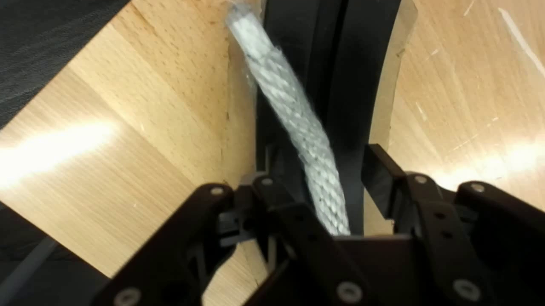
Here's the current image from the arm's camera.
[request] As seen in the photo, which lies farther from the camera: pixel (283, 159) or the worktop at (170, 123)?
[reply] The worktop at (170, 123)
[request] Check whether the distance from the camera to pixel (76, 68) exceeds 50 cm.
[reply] No
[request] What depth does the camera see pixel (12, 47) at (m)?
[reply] 0.968 m
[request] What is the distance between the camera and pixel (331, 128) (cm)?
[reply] 16.7 cm
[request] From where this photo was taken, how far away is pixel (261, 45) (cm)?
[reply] 13.9 cm
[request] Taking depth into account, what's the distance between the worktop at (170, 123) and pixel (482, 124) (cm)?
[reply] 24.3 cm
